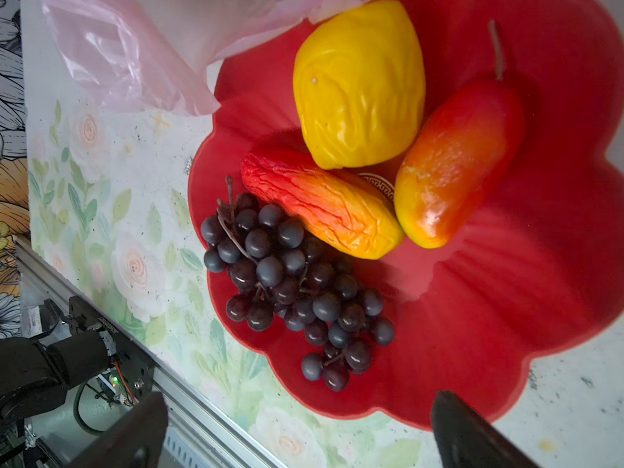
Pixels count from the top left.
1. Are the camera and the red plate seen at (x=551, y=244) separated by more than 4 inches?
Yep
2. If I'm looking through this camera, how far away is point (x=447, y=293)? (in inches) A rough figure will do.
It's roughly 7 inches from the lens.
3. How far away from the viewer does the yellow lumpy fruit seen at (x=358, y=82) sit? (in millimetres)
126 millimetres.
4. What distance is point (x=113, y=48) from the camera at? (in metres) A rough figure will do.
It's roughly 0.12 metres from the lens.
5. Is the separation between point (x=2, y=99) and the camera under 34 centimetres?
Nope
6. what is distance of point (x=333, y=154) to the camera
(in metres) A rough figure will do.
I'd say 0.15 metres.
